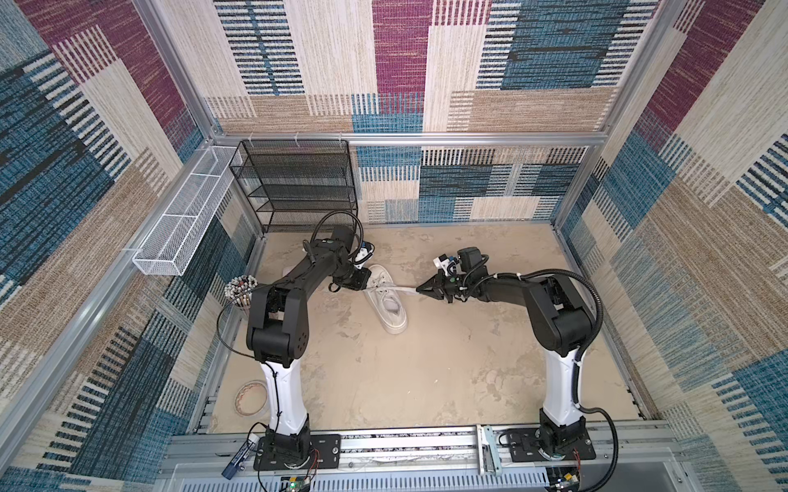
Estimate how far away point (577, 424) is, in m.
0.651
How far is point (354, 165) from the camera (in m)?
1.059
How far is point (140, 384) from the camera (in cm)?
68.7
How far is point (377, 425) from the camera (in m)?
0.789
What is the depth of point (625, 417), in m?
0.810
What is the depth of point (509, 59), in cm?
80.3
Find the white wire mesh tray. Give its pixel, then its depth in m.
(180, 229), 0.750 m
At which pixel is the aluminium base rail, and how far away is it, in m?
(462, 460), 0.740 m
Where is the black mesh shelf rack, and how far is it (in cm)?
(292, 186), 111.9 cm
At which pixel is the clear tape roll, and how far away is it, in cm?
(252, 395), 83.1 cm
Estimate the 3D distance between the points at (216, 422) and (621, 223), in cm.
124.7
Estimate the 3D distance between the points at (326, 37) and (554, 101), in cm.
64.6
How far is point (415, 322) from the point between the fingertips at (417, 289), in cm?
10.2
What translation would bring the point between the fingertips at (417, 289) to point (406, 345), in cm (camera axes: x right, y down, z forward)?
-3.6, 16.2, -4.1
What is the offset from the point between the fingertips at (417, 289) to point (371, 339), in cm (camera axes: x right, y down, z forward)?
-14.2, 14.9, -3.1
